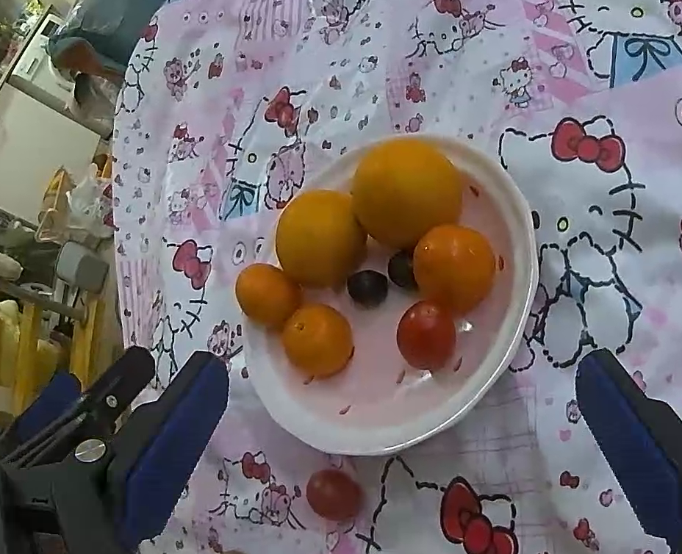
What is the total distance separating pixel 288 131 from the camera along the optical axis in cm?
36.9

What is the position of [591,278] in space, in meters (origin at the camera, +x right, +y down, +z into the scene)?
(0.116, 0.003, 0.189)

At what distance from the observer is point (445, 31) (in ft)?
0.954

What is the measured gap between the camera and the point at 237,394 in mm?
319

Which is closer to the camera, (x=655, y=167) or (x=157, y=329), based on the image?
(x=655, y=167)

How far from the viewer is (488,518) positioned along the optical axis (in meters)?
0.194

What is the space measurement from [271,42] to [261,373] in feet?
1.153

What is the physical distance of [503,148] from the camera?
9.43 inches

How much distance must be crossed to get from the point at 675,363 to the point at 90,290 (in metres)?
2.027

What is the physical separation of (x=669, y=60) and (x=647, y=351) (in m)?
0.160

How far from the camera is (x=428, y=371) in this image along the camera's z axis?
24.1 centimetres

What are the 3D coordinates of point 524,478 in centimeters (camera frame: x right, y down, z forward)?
(8.1, 9.6, 18.4)

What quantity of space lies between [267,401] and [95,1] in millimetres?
536

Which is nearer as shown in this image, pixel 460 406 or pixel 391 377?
pixel 460 406

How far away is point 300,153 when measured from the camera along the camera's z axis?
35.0cm

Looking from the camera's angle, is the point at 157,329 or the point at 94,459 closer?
the point at 94,459

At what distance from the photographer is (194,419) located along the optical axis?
9.8 centimetres
